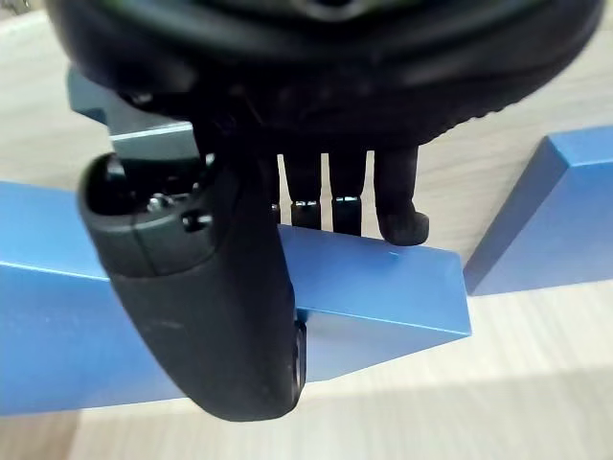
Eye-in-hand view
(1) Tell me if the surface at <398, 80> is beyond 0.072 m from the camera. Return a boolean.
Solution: false
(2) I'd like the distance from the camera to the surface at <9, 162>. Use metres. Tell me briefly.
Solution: That's 0.237 m.
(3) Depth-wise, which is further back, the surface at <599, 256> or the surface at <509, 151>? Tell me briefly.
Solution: Probably the surface at <599, 256>.
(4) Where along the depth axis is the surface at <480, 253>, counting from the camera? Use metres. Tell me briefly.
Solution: Close to 0.359 m.
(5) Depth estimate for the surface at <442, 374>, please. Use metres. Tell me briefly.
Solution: 0.318 m or so.
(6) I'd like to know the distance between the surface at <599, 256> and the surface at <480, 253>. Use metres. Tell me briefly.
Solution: Around 0.120 m.
